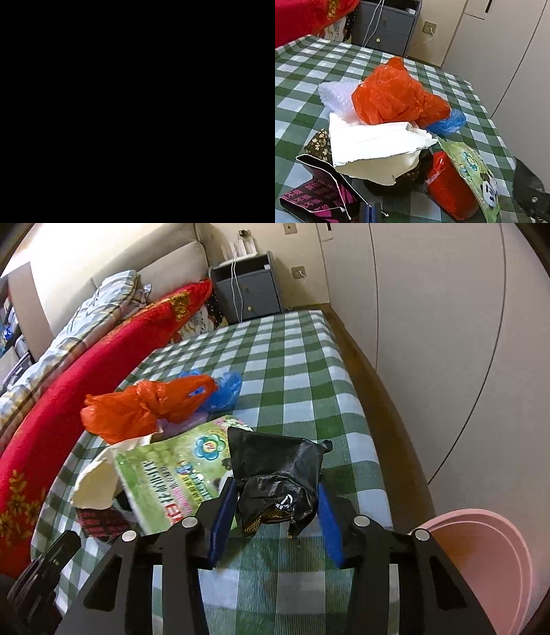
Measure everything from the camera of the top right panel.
How far would I have to move to get from the red wrapper located at column 449, row 189 to the spot at pixel column 459, row 55 in a straight line? Answer in a sentence.
My estimate is 1257 mm.
Camera distance of the spot at pixel column 538, row 88? Tell me briefly.
599 mm from the camera.
From this vantage point, how far off is the spot at pixel column 374, row 180? Tell me briefly.
Looks like 155 mm.
Could you estimate how far the pink-and-black packet located at column 317, row 203 is from the camera? Tell me briefly.
About 139 mm.
